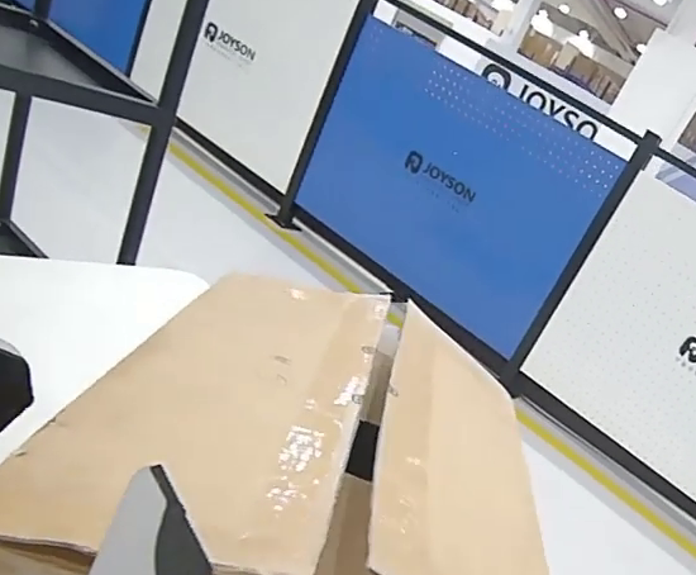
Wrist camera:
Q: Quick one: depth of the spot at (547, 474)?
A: Approximately 2.05 metres
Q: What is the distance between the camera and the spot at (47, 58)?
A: Approximately 0.93 metres
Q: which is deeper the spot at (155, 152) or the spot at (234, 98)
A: The spot at (234, 98)
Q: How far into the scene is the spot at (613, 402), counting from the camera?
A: Approximately 2.36 metres
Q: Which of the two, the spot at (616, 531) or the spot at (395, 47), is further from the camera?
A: The spot at (395, 47)
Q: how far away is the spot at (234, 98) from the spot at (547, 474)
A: Approximately 2.48 metres
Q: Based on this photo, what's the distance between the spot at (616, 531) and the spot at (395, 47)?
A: Approximately 2.25 metres
